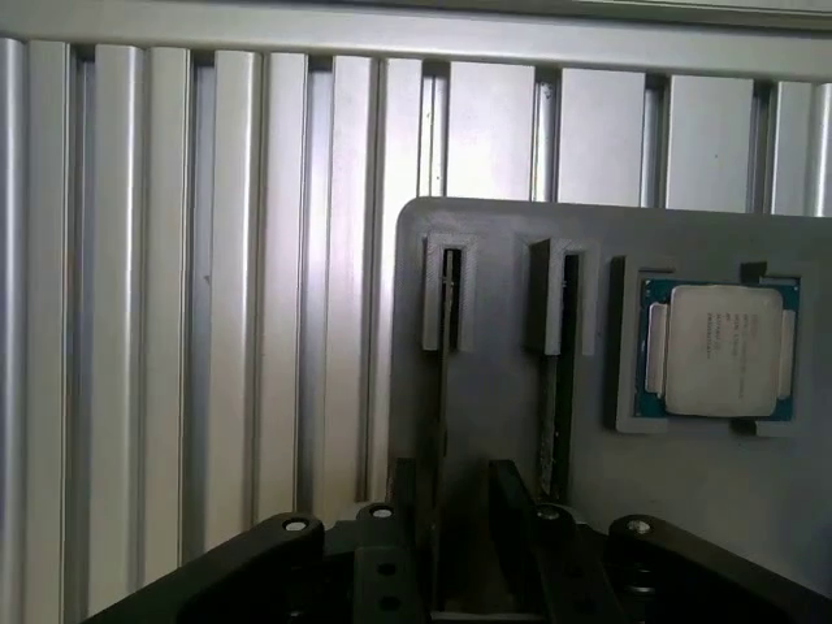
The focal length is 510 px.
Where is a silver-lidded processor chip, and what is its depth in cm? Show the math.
Location: (723, 328)
Opposite edges: (719, 417), (727, 286)
Apparent span = √((727 − 719)² + (417 − 286)²) = 131 px
Physical span ≈ 4.2 cm
Depth = focal length × physical span / apparent span = 510 × 4.2 / 131 = 16.4 cm
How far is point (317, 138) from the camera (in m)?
0.180
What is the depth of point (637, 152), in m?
0.181
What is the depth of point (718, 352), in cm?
16.3
